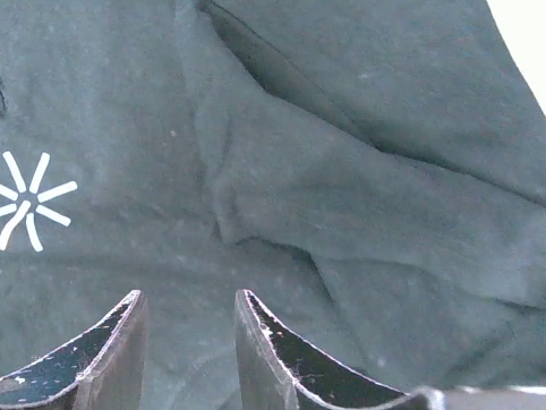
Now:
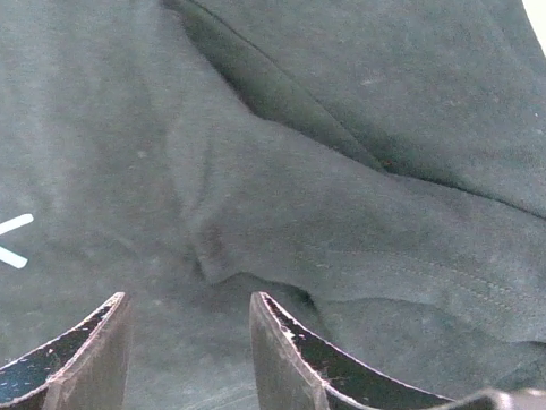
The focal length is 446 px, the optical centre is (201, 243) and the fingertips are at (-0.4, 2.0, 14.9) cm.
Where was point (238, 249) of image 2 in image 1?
[250, 213]
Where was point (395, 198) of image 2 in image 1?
[383, 171]
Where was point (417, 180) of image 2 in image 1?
[402, 157]
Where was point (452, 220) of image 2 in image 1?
[431, 190]
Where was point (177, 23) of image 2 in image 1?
[208, 23]
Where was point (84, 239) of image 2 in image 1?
[121, 203]
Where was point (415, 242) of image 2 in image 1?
[399, 207]
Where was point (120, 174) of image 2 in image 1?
[154, 150]
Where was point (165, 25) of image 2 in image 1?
[199, 24]
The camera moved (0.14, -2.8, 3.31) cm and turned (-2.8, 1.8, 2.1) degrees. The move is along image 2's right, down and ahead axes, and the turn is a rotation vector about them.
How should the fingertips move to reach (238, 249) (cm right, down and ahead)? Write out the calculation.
Same point in image 1: (250, 213)
Lens distortion: small
Corrected for the turn = (250, 213) rotated by (2.8, -1.8, -2.1) degrees = (235, 190)
Parallax in y = 190 - 249 = -59 px
Pixels from centre = 190 - 243 = -53 px
Depth = (focal length * move down - pixels from centre * move ahead) / parallax = (446 * (-2.8) - (-53) * 3.31) / (-59) = (-1248.8 - (-175.43)) / (-59) = -1073.37 / (-59) = 18.2 cm
Right of the camera = (x - centre x) * depth / focal length = (238 - 201) * 18.2 / 446 = 1.5 cm
Down from the camera = (y - centre y) * depth / focal length = (249 - 243) * 18.2 / 446 = 0.2 cm
Offset = (right, down, depth) - fingertips = (1.5, 0.2, 18.2) - (-0.4, 2.0, 14.9) = (1.9, -1.8, 3.3) cm
Is that point where the fingertips would close? no
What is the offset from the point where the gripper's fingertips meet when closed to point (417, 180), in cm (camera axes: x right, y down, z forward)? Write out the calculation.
Same point in image 1: (402, 157)
Lens distortion: small
Corrected for the turn = (402, 157) rotated by (2.8, -1.8, -2.1) degrees = (384, 128)
Parallax in y = 128 - 180 = -52 px
Pixels from centre = 128 - 243 = -115 px
Depth = (focal length * move down - pixels from centre * move ahead) / parallax = (446 * (-2.8) - (-115) * 3.31) / (-52) = (-1248.8 - (-380.65)) / (-52) = -868.15 / (-52) = 16.7 cm
Right of the camera = (x - centre x) * depth / focal length = (417 - 201) * 16.7 / 446 = 8.1 cm
Down from the camera = (y - centre y) * depth / focal length = (180 - 243) * 16.7 / 446 = -2.4 cm
Offset = (right, down, depth) - fingertips = (8.1, -2.4, 16.7) - (-0.4, 2.0, 14.9) = (8.5, -4.4, 1.8) cm
Is that point where the fingertips would close? no
